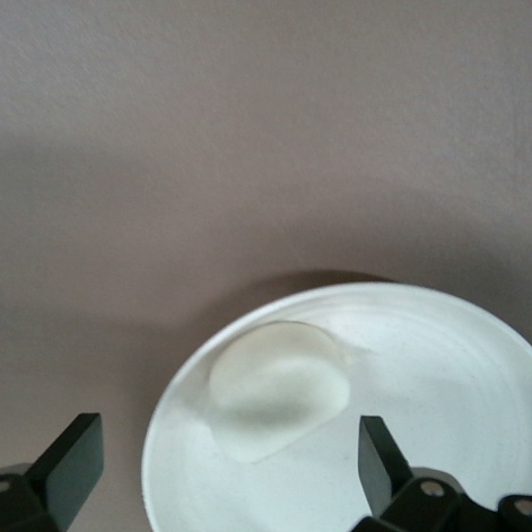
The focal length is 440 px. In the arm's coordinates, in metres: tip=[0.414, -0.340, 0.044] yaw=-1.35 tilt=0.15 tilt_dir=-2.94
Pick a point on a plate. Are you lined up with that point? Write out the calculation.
Plate: at (458, 373)
Spot straight below the gripper: (235, 394)
Offset right in the image: about 0.106 m
Offset up in the image: about 0.003 m
Image right, in the arm's axes = (cos(yaw), sin(yaw)) = (cos(-1.35), sin(-1.35)) = (0.219, -0.976)
Image up, in the arm's axes = (-sin(yaw), cos(yaw)) = (0.976, 0.219)
Move = offset right * image right + offset up * image up = 0.106 * (0.219, -0.976) + 0.003 * (0.976, 0.219) = (0.026, -0.103) m
Goal = tip + move = (0.414, -0.340) + (0.026, -0.103) = (0.440, -0.443) m
Distance to move = sqrt(0.026^2 + (-0.103)^2) = 0.106 m
Lined up (within 0.02 m)? 0.106 >= 0.02, so no
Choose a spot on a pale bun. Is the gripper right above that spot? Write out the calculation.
Pale bun: at (279, 390)
Spot straight below the gripper: (235, 394)
Offset right in the image: about 0.021 m
Offset up in the image: about 0.002 m
Image right, in the arm's axes = (cos(yaw), sin(yaw)) = (cos(-1.35), sin(-1.35)) = (0.219, -0.976)
Image up, in the arm's axes = (-sin(yaw), cos(yaw)) = (0.976, 0.219)
Move = offset right * image right + offset up * image up = 0.021 * (0.219, -0.976) + 0.002 * (0.976, 0.219) = (0.007, -0.020) m
Goal = tip + move = (0.414, -0.340) + (0.007, -0.020) = (0.421, -0.360) m
Distance to move = sqrt(0.007^2 + (-0.020)^2) = 0.021 m
Lined up (within 0.02 m)? 0.021 >= 0.02, so no
